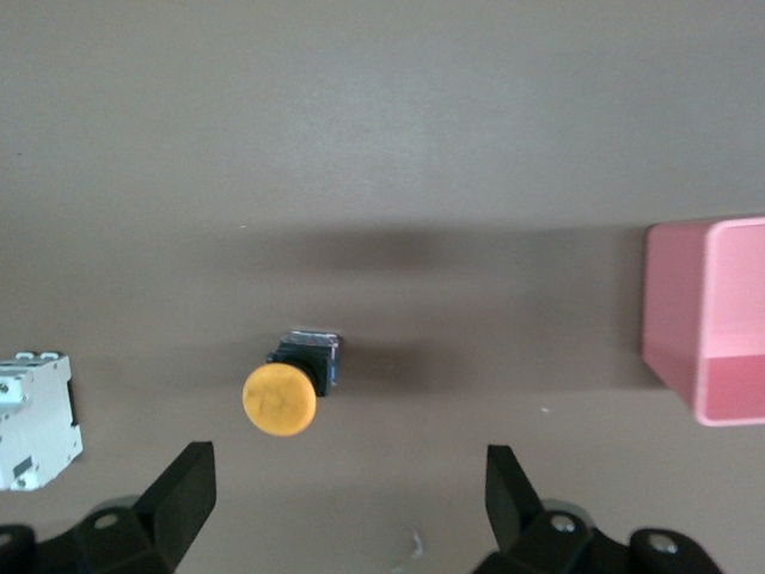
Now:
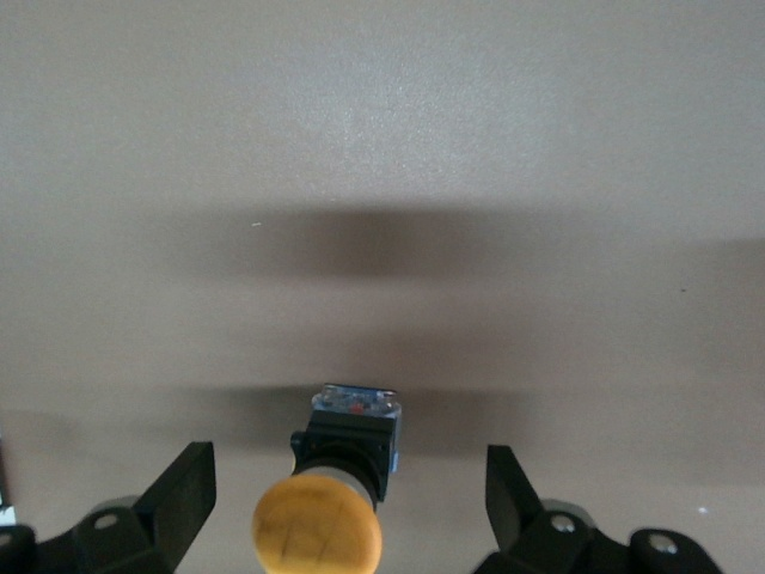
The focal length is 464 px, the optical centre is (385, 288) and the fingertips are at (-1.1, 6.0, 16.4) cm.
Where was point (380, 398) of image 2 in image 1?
[326, 338]
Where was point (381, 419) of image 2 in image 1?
[324, 347]
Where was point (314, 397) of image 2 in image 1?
[283, 337]
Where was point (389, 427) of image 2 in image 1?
[328, 351]
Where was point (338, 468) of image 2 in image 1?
[292, 365]
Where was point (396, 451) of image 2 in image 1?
[333, 366]
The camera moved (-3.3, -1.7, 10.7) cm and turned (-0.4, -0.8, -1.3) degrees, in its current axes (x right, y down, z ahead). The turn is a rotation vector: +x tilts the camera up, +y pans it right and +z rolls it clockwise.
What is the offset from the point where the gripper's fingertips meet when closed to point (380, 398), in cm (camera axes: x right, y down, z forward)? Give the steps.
In image 1: (326, 338)
Lens distortion: small
Corrected for the turn = (326, 338) rotated by (0.4, 0.8, 1.3) degrees = (332, 333)
Disparity in y = 333 - 398 = -65 px
Pixels from centre = 333 - 288 = 45 px
Depth = (focal length * move down - pixels from centre * move ahead) / disparity = (464 * (-1.7) - 45 * 10.7) / (-65) = (-788.8 - 481.5) / (-65) = -1270.3 / (-65) = 19.5 cm
Right of the camera = (x - centre x) * depth / focal length = (380 - 385) * 19.5 / 464 = -0.2 cm
Down from the camera = (y - centre y) * depth / focal length = (398 - 288) * 19.5 / 464 = 4.6 cm
Offset = (right, down, depth) - fingertips = (-0.2, 4.6, 19.5) - (-1.1, 6.0, 16.4) = (0.9, -1.4, 3.1) cm
If I closed now, would that point be between the fingertips? no
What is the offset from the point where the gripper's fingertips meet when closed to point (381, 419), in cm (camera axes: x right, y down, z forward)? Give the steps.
In image 1: (324, 347)
Lens distortion: small
Corrected for the turn = (324, 347) rotated by (0.4, 0.8, 1.3) degrees = (329, 342)
Disparity in y = 342 - 419 = -77 px
Pixels from centre = 342 - 288 = 54 px
Depth = (focal length * move down - pixels from centre * move ahead) / disparity = (464 * (-1.7) - 54 * 10.7) / (-77) = (-788.8 - 577.8) / (-77) = -1366.6 / (-77) = 17.7 cm
Right of the camera = (x - centre x) * depth / focal length = (381 - 385) * 17.7 / 464 = -0.2 cm
Down from the camera = (y - centre y) * depth / focal length = (419 - 288) * 17.7 / 464 = 5.0 cm
Offset = (right, down, depth) - fingertips = (-0.2, 5.0, 17.7) - (-1.1, 6.0, 16.4) = (0.9, -1.0, 1.3) cm
If I closed now, would that point be between the fingertips? no
